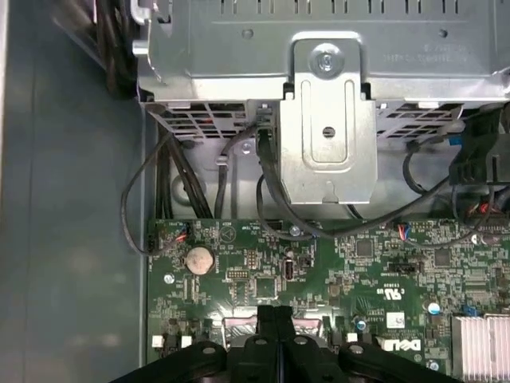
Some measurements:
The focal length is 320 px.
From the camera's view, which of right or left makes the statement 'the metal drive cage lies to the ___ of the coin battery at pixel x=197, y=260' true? Right.
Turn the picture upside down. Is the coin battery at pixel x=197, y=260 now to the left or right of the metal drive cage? Right.
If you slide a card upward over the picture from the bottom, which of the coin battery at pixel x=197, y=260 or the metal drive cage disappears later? The metal drive cage.
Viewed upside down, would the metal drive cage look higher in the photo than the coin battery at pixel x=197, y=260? No.
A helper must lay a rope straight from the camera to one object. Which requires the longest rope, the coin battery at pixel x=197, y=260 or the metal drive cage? The coin battery.
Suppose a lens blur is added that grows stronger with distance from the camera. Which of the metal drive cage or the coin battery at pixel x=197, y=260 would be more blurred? The coin battery.
